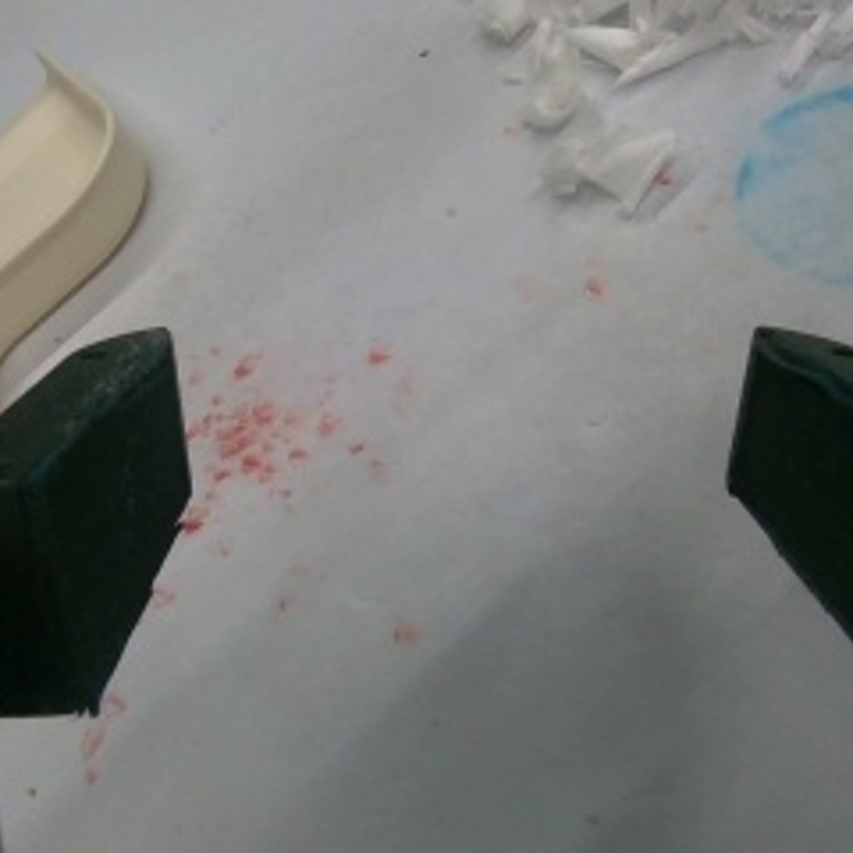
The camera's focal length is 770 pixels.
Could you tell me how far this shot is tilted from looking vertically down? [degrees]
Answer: 35°
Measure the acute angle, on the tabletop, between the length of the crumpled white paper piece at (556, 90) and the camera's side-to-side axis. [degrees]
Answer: 83°
